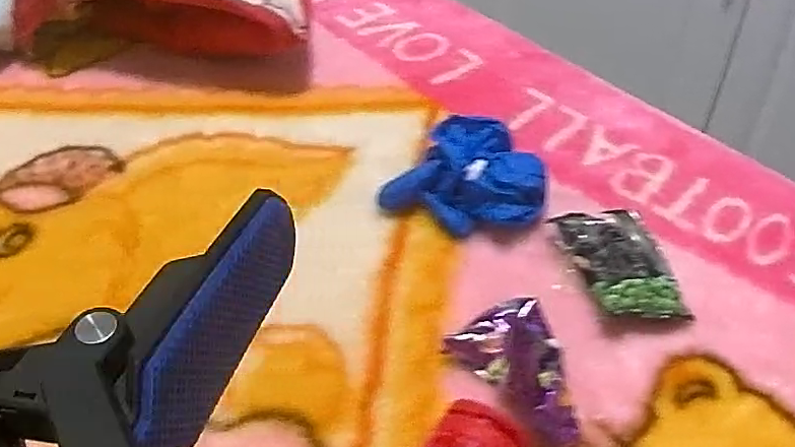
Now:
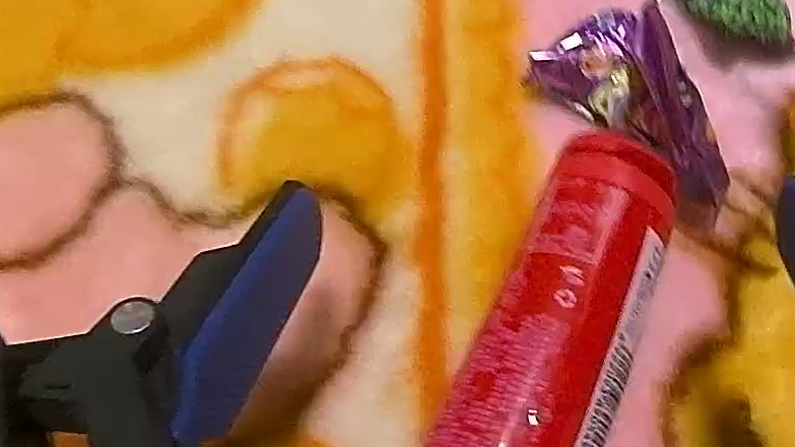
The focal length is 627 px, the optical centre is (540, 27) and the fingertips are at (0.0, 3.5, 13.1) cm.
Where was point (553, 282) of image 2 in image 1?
out of view
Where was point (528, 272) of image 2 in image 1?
out of view
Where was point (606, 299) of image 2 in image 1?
out of view
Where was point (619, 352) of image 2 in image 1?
out of view
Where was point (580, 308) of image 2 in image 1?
out of view
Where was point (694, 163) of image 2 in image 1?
[546, 423]
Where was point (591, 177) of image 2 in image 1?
[456, 431]
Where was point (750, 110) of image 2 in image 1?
[628, 372]
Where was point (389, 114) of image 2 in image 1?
[342, 369]
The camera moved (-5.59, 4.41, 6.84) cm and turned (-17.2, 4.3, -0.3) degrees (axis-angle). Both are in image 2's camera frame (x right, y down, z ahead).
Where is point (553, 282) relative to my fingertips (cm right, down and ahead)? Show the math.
Same point in image 1: out of view, so can't triangulate
Depth ≈ 11.9 cm
Right of the camera ≈ 0.3 cm
Down from the camera ≈ 5.1 cm
From the fingertips = (right, down, depth) - fingertips = (0.3, 5.1, 11.9) - (0.0, 3.5, 13.1) = (0.3, 1.6, -1.2) cm
Would the fingertips close on that exact spot? maybe
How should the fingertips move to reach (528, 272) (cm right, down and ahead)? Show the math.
Same point in image 1: out of view, so can't triangulate
Depth ≈ 12.2 cm
Right of the camera ≈ -0.3 cm
Down from the camera ≈ 5.0 cm
From the fingertips = (right, down, depth) - fingertips = (-0.3, 5.0, 12.2) - (0.0, 3.5, 13.1) = (-0.3, 1.5, -0.9) cm
Would the fingertips close on that exact spot? maybe
